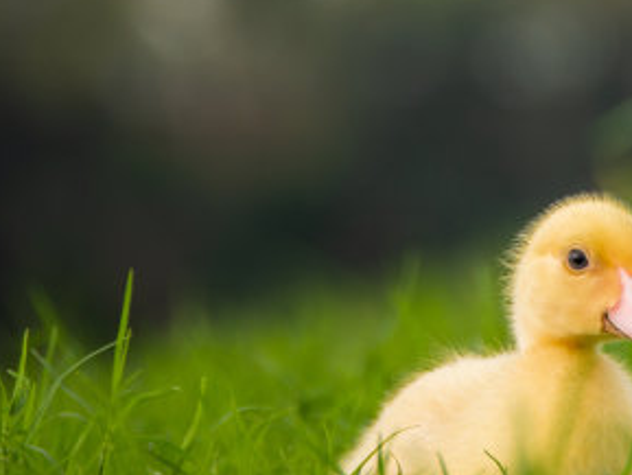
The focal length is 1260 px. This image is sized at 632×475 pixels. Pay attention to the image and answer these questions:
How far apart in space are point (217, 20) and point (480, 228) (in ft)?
19.9

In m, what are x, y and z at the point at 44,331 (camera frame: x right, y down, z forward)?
(-1.18, 0.41, 5.61)

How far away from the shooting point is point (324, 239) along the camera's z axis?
76.9 ft

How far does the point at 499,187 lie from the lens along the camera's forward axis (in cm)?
2449

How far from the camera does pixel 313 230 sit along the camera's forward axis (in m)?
23.4

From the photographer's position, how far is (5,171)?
21419mm

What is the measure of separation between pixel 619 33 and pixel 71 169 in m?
11.8

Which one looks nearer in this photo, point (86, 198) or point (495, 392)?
point (495, 392)

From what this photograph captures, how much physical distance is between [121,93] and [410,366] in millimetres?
18582

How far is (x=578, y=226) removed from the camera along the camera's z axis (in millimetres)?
2444

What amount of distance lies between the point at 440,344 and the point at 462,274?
3.74 metres

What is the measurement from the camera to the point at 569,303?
2427mm

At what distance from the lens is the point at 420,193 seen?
24.5 metres

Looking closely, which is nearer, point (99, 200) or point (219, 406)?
point (219, 406)

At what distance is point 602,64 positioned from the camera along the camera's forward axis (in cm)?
2604

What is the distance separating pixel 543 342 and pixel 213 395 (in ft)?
4.18

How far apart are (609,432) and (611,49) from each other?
2474 centimetres

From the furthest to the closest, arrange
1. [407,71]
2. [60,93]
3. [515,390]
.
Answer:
1. [407,71]
2. [60,93]
3. [515,390]

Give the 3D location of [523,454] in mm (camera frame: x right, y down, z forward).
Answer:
(366, 382, 2198)

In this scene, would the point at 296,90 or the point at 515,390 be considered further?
the point at 296,90

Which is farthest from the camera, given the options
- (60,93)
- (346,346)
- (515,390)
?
(60,93)

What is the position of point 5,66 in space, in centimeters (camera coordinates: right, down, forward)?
(-501, -276, 2102)

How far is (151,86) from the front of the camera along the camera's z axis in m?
21.8
